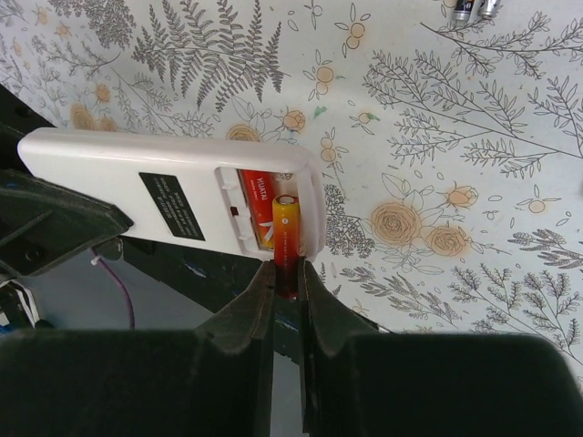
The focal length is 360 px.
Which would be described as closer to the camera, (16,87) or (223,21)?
(223,21)

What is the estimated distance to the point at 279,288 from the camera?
0.138 m

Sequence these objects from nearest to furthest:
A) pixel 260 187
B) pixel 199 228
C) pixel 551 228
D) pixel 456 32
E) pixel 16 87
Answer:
pixel 260 187 → pixel 199 228 → pixel 456 32 → pixel 551 228 → pixel 16 87

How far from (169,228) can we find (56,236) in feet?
0.224

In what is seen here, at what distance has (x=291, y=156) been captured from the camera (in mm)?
118

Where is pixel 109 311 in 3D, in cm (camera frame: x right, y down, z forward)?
(-30.3, 14.9, 59.2)

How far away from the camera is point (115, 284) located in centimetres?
54.3

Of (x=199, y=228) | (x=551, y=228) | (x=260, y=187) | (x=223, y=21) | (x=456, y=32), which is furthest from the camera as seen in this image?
(x=223, y=21)

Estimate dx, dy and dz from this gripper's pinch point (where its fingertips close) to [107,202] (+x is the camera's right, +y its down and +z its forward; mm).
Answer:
(-80, -28, 7)

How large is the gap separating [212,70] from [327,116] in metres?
0.108

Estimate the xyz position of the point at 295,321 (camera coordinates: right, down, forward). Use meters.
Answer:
(0.004, 0.110, 0.397)

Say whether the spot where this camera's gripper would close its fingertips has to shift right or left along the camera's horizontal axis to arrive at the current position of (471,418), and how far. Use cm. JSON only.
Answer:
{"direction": "right", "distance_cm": 1.6}

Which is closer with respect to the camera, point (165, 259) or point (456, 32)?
point (456, 32)

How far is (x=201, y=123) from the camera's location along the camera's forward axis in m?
0.331

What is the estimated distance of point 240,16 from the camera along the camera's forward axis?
26.9 centimetres

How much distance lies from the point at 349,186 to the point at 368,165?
0.081 ft

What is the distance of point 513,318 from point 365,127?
0.192 meters

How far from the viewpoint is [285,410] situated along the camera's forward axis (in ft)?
1.599

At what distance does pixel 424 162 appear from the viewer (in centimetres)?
25.9

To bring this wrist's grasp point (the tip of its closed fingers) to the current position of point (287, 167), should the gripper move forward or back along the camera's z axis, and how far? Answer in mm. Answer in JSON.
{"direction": "back", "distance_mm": 32}

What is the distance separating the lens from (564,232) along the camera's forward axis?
239mm

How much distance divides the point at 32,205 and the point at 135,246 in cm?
32.2

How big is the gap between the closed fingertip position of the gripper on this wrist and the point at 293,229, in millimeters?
25

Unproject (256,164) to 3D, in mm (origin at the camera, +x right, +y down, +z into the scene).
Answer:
(-12, -19, 120)

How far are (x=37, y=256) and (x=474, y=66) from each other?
0.901 feet

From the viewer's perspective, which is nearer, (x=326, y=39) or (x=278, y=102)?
(x=326, y=39)

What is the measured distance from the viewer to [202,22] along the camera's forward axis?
0.285 m
